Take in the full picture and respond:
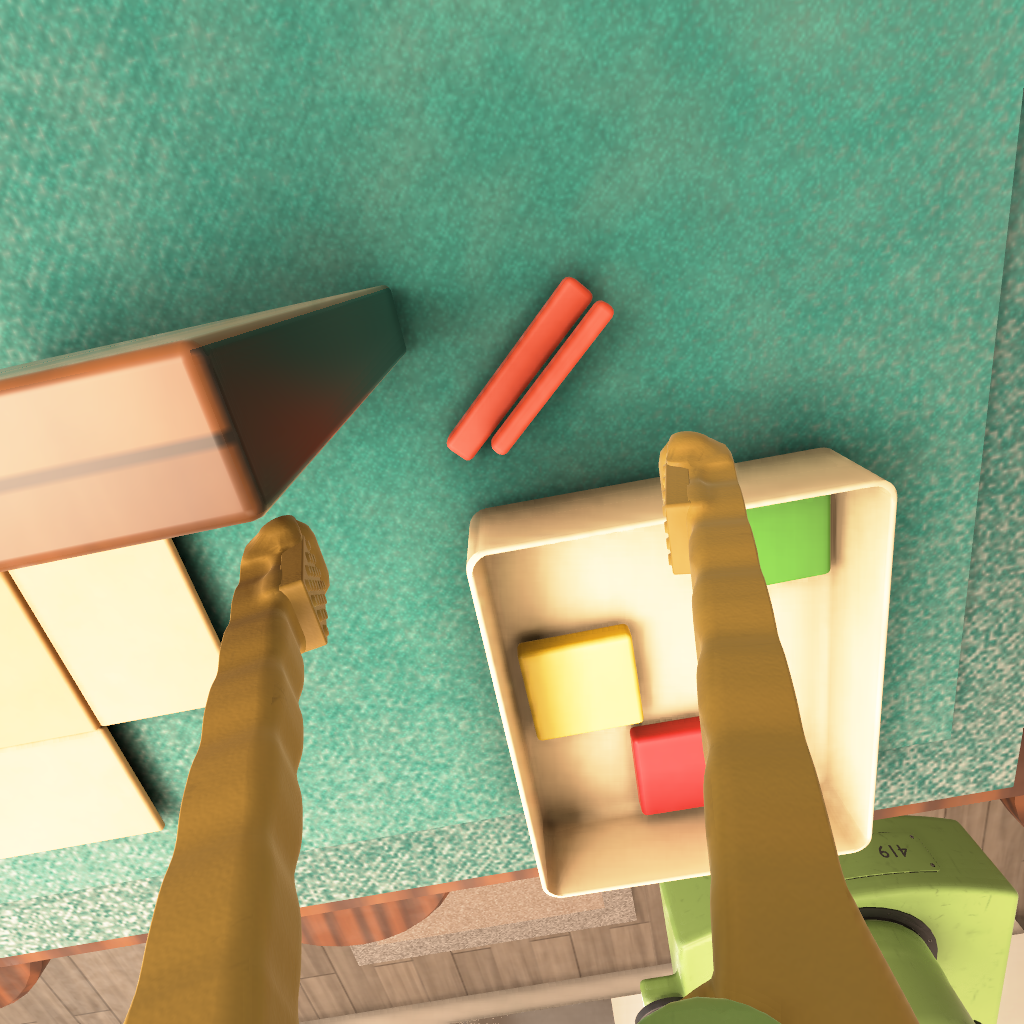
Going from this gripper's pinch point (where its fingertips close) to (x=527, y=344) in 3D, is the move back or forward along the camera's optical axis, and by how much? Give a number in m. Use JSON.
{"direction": "forward", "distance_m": 0.081}

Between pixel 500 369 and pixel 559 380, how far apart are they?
0.03 m

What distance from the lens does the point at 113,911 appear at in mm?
411

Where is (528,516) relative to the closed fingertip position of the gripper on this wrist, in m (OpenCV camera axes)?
(0.014, 0.002, 0.100)

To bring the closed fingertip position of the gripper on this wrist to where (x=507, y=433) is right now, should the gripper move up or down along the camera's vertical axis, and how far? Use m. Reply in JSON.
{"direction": "up", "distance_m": 0.033}

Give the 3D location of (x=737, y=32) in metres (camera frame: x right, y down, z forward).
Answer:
(0.084, -0.179, 0.225)

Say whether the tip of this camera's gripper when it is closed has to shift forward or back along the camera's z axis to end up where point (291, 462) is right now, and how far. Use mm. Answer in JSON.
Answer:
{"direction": "back", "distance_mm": 60}

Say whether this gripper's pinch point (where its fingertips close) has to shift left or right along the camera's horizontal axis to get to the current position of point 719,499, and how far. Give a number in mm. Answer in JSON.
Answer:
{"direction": "right", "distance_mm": 52}

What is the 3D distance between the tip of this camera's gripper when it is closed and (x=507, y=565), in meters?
0.14

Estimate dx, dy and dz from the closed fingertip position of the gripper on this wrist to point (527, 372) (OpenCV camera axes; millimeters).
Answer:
(13, -60, 86)

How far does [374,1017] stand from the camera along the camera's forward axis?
205.1 cm

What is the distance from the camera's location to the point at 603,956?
2.00m

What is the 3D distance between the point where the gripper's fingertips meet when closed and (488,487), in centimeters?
12.0

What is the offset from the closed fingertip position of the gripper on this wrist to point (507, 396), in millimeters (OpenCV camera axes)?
(5, -50, 89)

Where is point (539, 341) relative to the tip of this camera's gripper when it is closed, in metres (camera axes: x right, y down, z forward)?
(0.018, -0.072, 0.081)

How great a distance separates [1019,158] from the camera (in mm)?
251

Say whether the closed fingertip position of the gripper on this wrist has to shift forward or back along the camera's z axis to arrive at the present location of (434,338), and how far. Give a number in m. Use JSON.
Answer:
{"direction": "forward", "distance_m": 0.091}

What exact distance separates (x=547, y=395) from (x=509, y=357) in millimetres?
26

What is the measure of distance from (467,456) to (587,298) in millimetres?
84

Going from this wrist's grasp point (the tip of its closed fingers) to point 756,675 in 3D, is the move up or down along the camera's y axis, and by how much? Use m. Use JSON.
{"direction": "down", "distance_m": 0.022}
